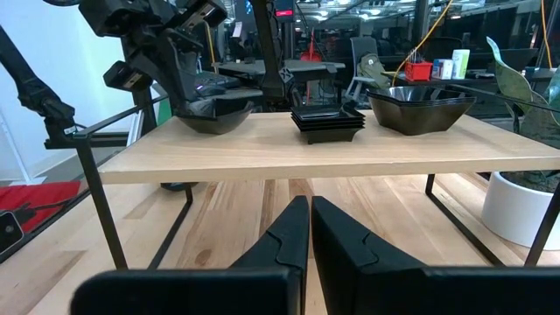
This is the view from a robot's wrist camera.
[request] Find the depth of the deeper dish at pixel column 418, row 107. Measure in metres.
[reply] ~0.276 metres
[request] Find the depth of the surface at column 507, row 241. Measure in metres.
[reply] ~0.355 metres
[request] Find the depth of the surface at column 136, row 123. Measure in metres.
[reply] ~0.691 metres
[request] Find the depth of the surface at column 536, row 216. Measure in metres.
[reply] ~0.325 metres
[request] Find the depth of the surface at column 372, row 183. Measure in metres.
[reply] ~0.516 metres
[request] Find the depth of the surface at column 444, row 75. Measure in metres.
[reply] ~3.003 metres
